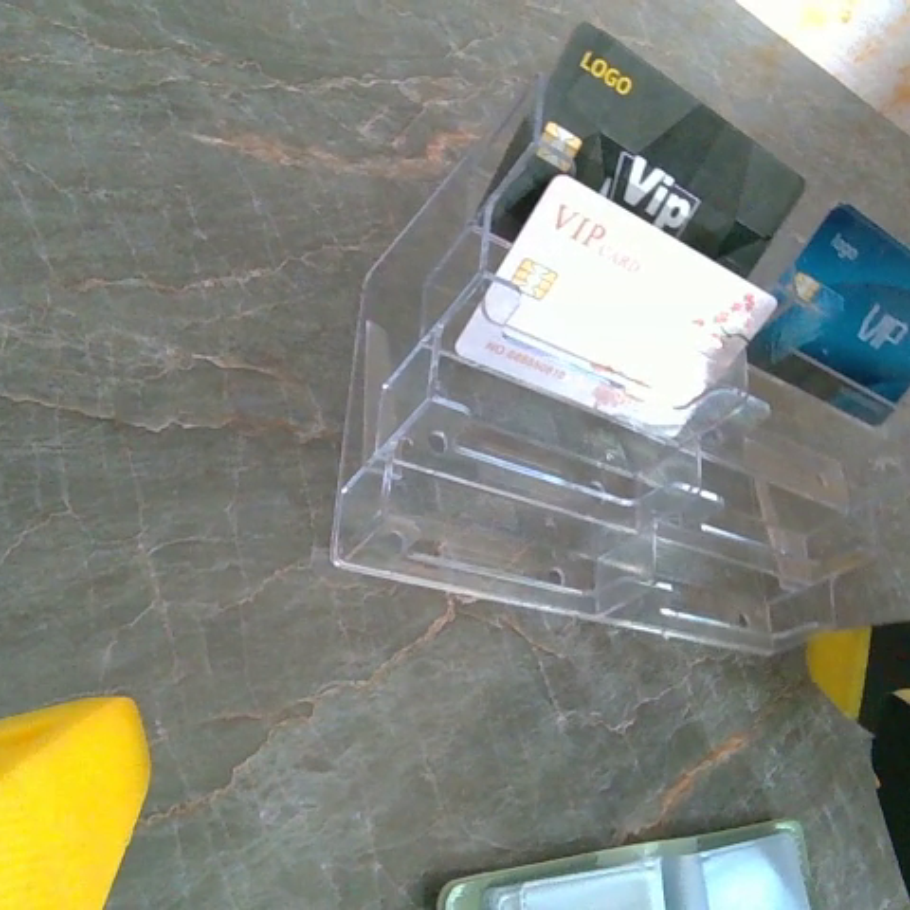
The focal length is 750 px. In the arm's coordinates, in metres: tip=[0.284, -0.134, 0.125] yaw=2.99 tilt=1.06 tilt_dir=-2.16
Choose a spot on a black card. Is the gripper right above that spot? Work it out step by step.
Black card: pixel (656, 162)
Spot straight below the gripper: (219, 776)
Error right in the picture ≈ 0.055 m
Error up in the picture ≈ 0.142 m
Picture right, in the arm's axes = (cos(yaw), sin(yaw)) = (cos(2.99), sin(2.99)) = (-0.989, 0.151)
Picture up, in the arm's axes = (-sin(yaw), cos(yaw)) = (-0.151, -0.989)
Move = error right × picture right + error up × picture up = 0.055 × (-0.989, 0.151) + 0.142 × (-0.151, -0.989) = (-0.076, -0.132) m
Target = tip + move = (0.284, -0.134) + (-0.076, -0.132) = (0.208, -0.266) m
Length of the move = √((-0.076)² + (-0.132)²) = 0.152 m
Lined up (within 0.02 m)? 0.152 ≥ 0.02, so no
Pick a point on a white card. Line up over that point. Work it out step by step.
White card: pixel (609, 304)
Spot straight below the gripper: (219, 776)
Error right in the picture ≈ 0.059 m
Error up in the picture ≈ 0.114 m
Picture right, in the arm's axes = (cos(yaw), sin(yaw)) = (cos(2.99), sin(2.99)) = (-0.989, 0.151)
Picture up, in the arm's axes = (-sin(yaw), cos(yaw)) = (-0.151, -0.989)
Move = error right × picture right + error up × picture up = 0.059 × (-0.989, 0.151) + 0.114 × (-0.151, -0.989) = (-0.076, -0.104) m
Target = tip + move = (0.284, -0.134) + (-0.076, -0.104) = (0.208, -0.238) m
Length of the move = √((-0.076)² + (-0.104)²) = 0.129 m
Lined up already (within 0.02 m)? 0.129 ≥ 0.02, so no
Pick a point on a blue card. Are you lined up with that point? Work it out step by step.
Blue card: pixel (865, 313)
Spot straight below the gripper: (219, 776)
Error right in the picture ≈ 0.162 m
Error up in the picture ≈ 0.145 m
Picture right, in the arm's axes = (cos(yaw), sin(yaw)) = (cos(2.99), sin(2.99)) = (-0.989, 0.151)
Picture up, in the arm's axes = (-sin(yaw), cos(yaw)) = (-0.151, -0.989)
Move = error right × picture right + error up × picture up = 0.162 × (-0.989, 0.151) + 0.145 × (-0.151, -0.989) = (-0.182, -0.119) m
Target = tip + move = (0.284, -0.134) + (-0.182, -0.119) = (0.102, -0.253) m
Length of the move = √((-0.182)² + (-0.119)²) = 0.217 m
Lined up (within 0.02 m)? 0.217 ≥ 0.02, so no
